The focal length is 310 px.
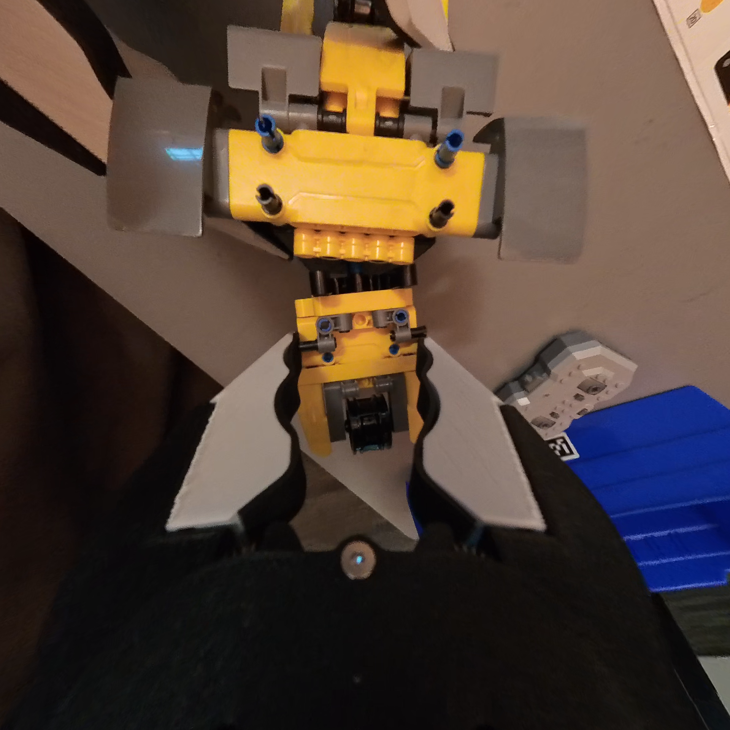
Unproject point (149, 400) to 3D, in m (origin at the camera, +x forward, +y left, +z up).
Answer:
(0.277, 0.194, -0.032)

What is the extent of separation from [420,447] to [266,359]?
6.4 centimetres

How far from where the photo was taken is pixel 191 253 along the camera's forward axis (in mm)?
218

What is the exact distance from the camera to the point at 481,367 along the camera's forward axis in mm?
275

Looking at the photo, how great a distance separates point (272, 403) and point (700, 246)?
288mm

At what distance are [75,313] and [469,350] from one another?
312mm

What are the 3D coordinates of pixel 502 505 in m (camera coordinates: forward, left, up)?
(0.065, -0.029, -0.030)

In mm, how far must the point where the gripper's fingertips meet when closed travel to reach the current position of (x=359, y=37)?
103

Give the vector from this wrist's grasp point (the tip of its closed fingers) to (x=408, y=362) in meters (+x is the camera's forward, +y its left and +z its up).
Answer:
(-0.008, -0.021, -0.013)

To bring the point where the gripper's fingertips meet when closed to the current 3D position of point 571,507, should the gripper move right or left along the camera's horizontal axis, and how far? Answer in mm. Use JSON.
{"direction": "right", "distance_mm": 43}

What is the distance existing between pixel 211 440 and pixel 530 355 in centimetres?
26.2

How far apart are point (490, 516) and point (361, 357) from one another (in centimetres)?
9.0

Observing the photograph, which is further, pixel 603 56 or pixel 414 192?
pixel 603 56

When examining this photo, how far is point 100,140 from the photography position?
0.302 ft

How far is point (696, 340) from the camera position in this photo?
0.818 ft

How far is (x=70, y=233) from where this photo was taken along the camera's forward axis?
211 mm

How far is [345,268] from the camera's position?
4.85 inches

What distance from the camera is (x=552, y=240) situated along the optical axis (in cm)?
8.6

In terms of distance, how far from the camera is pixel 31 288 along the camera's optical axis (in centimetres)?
20.5

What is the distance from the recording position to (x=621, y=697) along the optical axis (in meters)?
0.04

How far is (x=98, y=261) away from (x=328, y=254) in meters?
0.23

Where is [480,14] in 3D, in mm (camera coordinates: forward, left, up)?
(142, -53, 163)

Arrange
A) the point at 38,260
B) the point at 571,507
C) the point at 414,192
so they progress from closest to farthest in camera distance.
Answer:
the point at 571,507
the point at 414,192
the point at 38,260

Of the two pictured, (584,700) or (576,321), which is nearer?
(584,700)

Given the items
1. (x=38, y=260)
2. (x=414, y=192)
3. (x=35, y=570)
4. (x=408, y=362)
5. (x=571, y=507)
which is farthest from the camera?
(x=38, y=260)

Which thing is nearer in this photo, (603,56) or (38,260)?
(603,56)

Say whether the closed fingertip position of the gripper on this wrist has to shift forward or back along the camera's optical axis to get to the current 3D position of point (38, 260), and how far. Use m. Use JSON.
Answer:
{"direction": "forward", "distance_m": 0.064}
